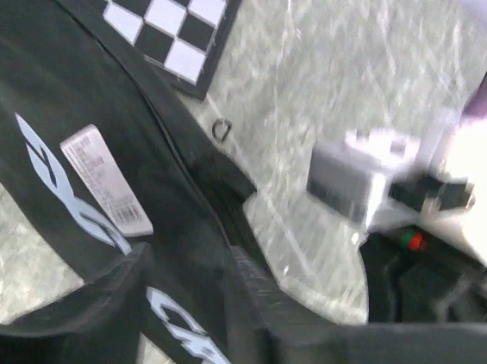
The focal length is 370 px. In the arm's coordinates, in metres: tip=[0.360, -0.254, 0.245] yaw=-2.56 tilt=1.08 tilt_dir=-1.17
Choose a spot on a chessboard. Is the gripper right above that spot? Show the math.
Chessboard: pixel (176, 30)
Going straight down, the gripper lands at: (123, 261)
Gap right in the image ≈ 0.039 m
Gap up in the image ≈ 0.236 m
Image right, in the arm's axes = (cos(yaw), sin(yaw)) = (cos(-2.56), sin(-2.56)) = (-0.836, -0.549)
Image up, in the arm's axes = (-sin(yaw), cos(yaw)) = (0.549, -0.836)
Move = gap right × image right + gap up × image up = 0.039 × (-0.836, -0.549) + 0.236 × (0.549, -0.836) = (0.097, -0.219) m
New position = tip + move = (0.360, -0.254) + (0.097, -0.219) = (0.457, -0.473) m
Distance to move = √(0.097² + (-0.219)²) = 0.240 m
Lined up (within 0.02 m)? 0.240 ≥ 0.02, so no
